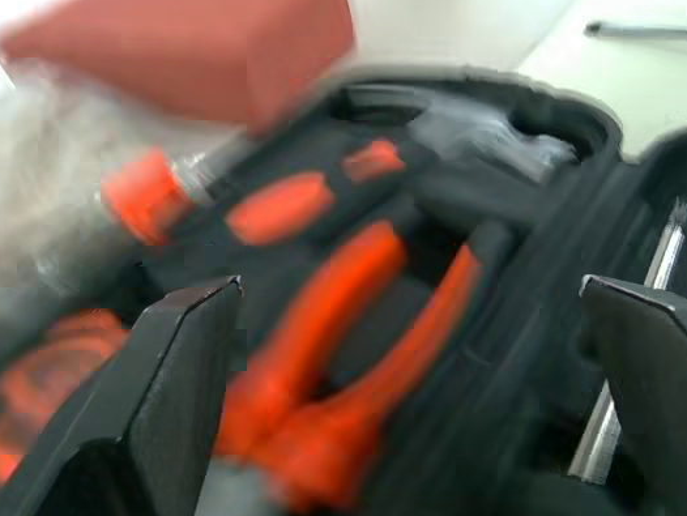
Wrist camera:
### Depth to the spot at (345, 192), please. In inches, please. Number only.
7

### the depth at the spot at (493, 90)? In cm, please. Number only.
22

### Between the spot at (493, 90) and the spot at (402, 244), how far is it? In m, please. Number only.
0.09

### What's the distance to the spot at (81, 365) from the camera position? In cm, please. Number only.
15

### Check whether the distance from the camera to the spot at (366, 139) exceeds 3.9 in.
Yep

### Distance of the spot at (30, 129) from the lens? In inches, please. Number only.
11

